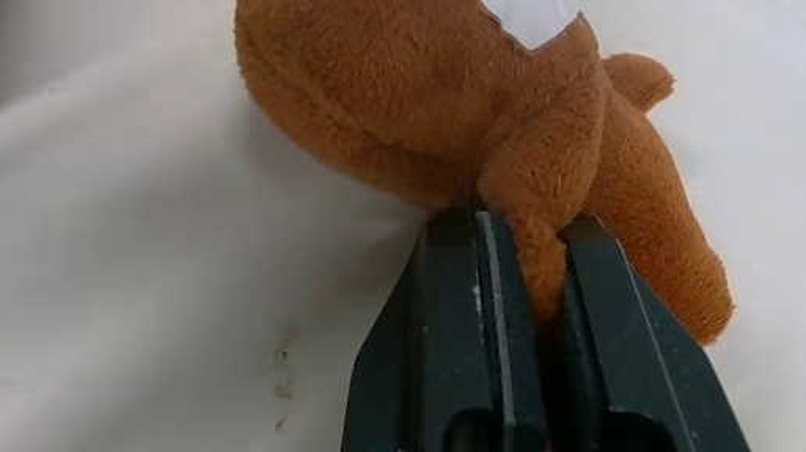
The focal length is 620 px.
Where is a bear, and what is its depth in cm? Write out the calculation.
Location: (451, 87)
Edges: (427, 211), (593, 30)
Span in the image = √((593 - 427)² + (211 - 30)²) = 246 px
Actual span ≈ 4.1 cm
Depth = focal length × actual span / span in the image = 620 × 4.1 / 246 = 10.3 cm
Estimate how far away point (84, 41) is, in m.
0.116
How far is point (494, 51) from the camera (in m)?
0.095
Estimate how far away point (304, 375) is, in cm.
9.8
